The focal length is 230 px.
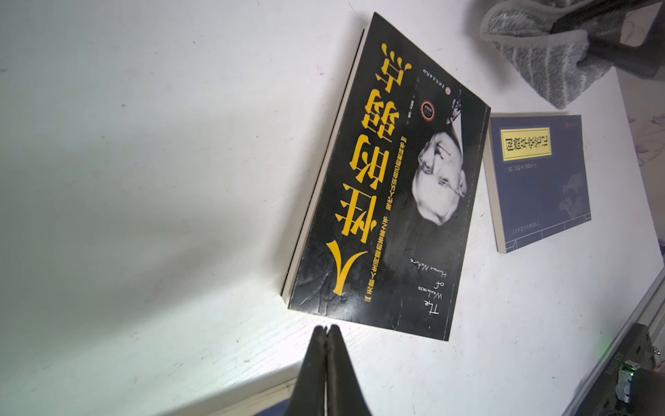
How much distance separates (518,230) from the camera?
9.62 inches

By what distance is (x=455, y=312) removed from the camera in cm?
21.5

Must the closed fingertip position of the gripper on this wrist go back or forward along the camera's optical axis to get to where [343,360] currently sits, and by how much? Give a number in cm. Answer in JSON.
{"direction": "back", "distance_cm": 2.1}

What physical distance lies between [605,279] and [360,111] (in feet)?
1.414

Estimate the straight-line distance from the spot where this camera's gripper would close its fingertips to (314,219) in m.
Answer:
0.069

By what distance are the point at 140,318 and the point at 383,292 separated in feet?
0.488

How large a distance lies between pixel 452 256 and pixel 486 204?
0.261 feet

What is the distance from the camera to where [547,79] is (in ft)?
0.681

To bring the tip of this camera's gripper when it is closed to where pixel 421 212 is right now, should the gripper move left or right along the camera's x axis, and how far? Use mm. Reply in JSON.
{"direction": "right", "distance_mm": 73}

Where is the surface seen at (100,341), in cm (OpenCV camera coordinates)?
(-12.0, 6.7, 12.2)

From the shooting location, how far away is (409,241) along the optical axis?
7.10 inches

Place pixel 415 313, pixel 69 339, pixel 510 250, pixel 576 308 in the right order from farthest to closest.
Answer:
pixel 576 308
pixel 510 250
pixel 415 313
pixel 69 339

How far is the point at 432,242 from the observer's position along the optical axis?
19.0 centimetres

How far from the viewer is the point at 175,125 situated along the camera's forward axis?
5.40 inches

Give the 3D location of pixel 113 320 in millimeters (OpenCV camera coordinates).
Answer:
(-115, 57, 124)

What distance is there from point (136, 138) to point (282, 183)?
0.084 meters

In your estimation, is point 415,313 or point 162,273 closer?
point 162,273

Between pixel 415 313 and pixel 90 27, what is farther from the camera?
pixel 415 313

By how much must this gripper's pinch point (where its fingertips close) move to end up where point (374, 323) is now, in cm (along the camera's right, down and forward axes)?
(3.1, 2.7, 6.9)

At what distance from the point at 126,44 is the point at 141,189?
0.253 ft

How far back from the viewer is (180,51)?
0.459ft

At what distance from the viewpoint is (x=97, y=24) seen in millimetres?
127

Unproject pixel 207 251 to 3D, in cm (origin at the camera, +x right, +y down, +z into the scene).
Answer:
(-7.4, 2.6, 14.1)

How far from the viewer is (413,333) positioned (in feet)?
0.583

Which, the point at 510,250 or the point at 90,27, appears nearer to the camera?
the point at 90,27

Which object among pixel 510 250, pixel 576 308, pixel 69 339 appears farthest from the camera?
pixel 576 308
